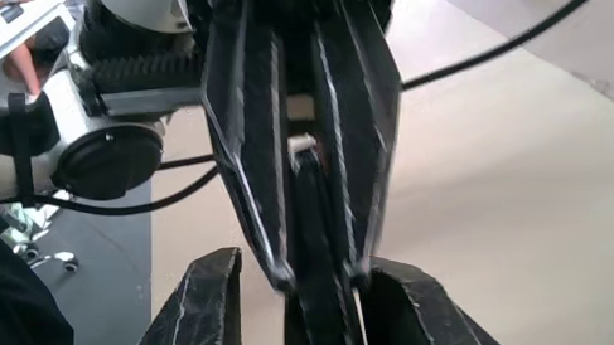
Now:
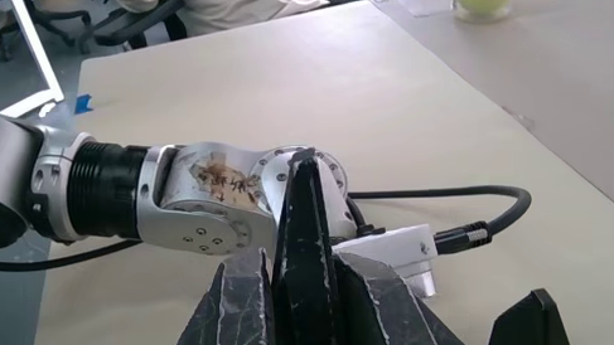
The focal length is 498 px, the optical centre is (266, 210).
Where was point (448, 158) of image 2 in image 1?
[515, 146]
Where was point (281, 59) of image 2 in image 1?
hidden
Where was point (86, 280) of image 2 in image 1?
hidden
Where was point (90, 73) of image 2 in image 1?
hidden
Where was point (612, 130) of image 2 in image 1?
out of view
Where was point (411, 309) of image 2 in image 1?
on the gripper
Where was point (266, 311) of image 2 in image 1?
on the gripper
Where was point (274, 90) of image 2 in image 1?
hidden
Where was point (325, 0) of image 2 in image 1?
out of view
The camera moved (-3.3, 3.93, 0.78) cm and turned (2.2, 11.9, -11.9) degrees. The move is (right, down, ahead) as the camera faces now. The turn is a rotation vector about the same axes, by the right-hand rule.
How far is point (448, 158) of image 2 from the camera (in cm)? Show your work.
Match in image 1: (515, 146)
Lens distortion: small
With the camera's turn undone = (515, 146) rotated by (-2.2, -11.9, 11.9) degrees = (402, 208)
Parallax in y = 208 - 158 = 50 px
Pixels from centre = 208 - 210 = -2 px
Depth = (focal length * move down - pixels from centre * move ahead) / parallax = (498 * 3.93 - (-2) * 0.78) / 50 = (1957.14 - (-1.56)) / 50 = 1958.7 / 50 = 39.2 cm
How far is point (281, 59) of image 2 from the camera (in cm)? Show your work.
Match in image 1: hidden, so can't triangulate
Depth ~ 57.4 cm
